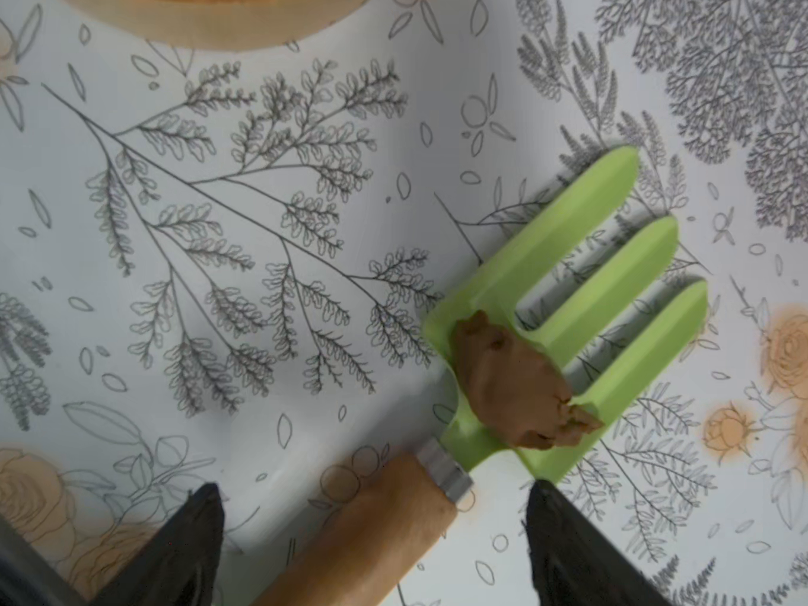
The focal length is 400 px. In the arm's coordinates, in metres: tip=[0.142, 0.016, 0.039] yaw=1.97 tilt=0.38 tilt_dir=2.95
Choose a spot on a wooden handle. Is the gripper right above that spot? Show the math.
Wooden handle: at (393, 521)
Where the gripper would land: (350, 436)
Offset right in the image ~ 0.009 m
Offset up in the image ~ -0.016 m
Image right, in the arm's axes = (cos(yaw), sin(yaw)) = (cos(1.97), sin(1.97)) = (-0.389, 0.921)
Image up, in the arm's axes = (-sin(yaw), cos(yaw)) = (-0.921, -0.389)
Move = offset right * image right + offset up * image up = 0.009 * (-0.389, 0.921) + (-0.016) * (-0.921, -0.389) = (0.011, 0.015) m
Target = tip + move = (0.142, 0.016) + (0.011, 0.015) = (0.153, 0.031) m
Distance to move = sqrt(0.011**2 + 0.015**2) = 0.019 m
Lined up (within 0.02 m)? 0.019 < 0.02, so yes
